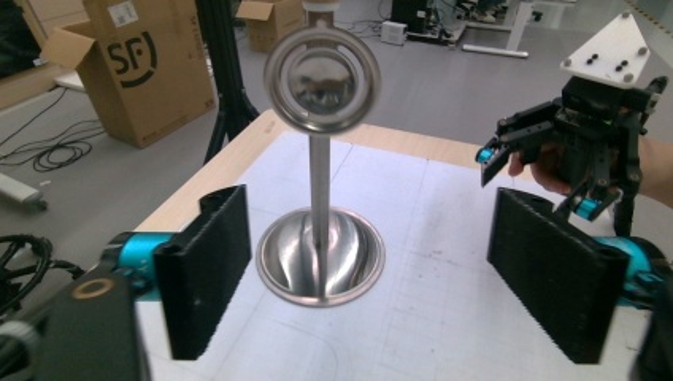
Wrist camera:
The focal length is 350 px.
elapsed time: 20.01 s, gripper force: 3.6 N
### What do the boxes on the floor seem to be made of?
Brown cardboard

### What is the distance between the box at (130, 67) and the stand at (319, 254), measured point to point?
about 1518mm

### Need depth of the spot at pixel (159, 192) from the camera.
about 1423mm

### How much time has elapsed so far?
The elapsed time is 20.01 s.

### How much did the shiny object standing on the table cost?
Can't tell from the photo

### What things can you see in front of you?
I can see a shiny metal stand on a table, another gripper with a hand at it, some boxes, and cables on the floor.

### Camera distance of the spot at pixel (115, 137)?
about 1720mm

